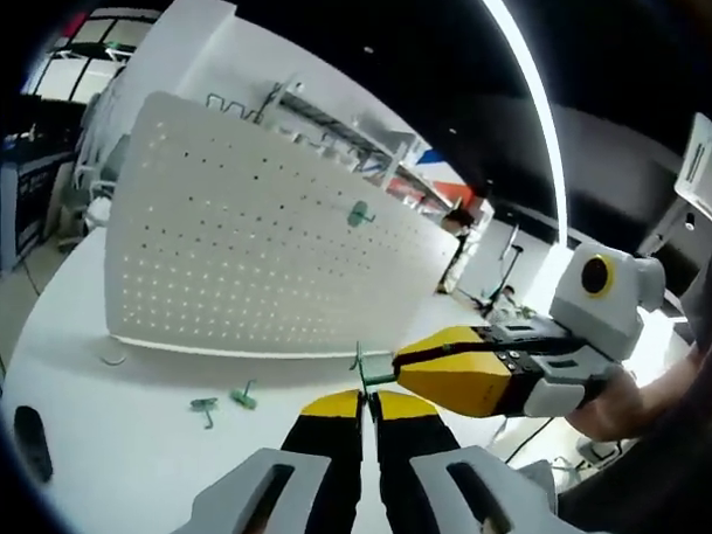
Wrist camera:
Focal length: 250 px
estimated depth of the white pegboard mounting plate near (x=243, y=257) (centimeters) = 34
the spot at (x=230, y=192) vs the spot at (x=505, y=347) nearer camera = spot at (x=505, y=347)
3D distance between the spot at (x=313, y=390) and the white pegboard mounting plate near (x=243, y=257) (centimeters) = 27
range to the spot at (x=313, y=390) (centimeters) = 42
depth at the spot at (x=270, y=438) (centimeters) = 28
